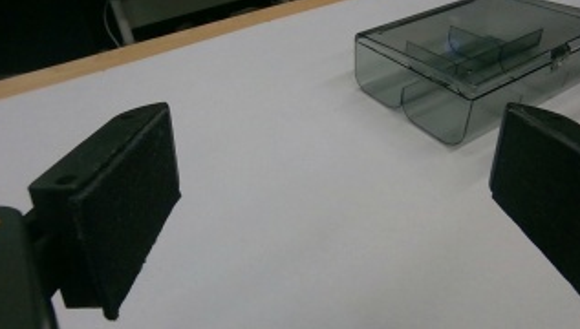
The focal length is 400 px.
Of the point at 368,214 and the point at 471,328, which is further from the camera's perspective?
the point at 368,214

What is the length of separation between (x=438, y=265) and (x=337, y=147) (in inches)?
4.58

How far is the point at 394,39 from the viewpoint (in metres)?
0.345

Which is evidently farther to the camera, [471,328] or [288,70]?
[288,70]

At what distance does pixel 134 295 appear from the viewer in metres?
0.210

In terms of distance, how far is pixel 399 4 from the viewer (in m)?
0.541

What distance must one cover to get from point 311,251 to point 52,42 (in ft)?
5.918

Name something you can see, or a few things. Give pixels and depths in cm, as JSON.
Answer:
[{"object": "box", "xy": [485, 61], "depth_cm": 32.9}]

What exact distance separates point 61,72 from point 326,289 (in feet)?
1.368

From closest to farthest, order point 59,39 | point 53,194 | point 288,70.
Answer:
1. point 53,194
2. point 288,70
3. point 59,39

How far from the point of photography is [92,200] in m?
0.069

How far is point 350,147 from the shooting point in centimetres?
29.3

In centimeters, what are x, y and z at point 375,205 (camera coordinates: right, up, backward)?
(5.4, -2.5, -24.6)

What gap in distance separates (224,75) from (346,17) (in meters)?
0.211

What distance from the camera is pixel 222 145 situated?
306 mm

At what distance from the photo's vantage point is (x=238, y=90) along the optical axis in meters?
0.371

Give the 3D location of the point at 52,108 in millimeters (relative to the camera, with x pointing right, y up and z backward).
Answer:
(-217, 52, -367)

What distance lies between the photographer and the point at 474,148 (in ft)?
0.911
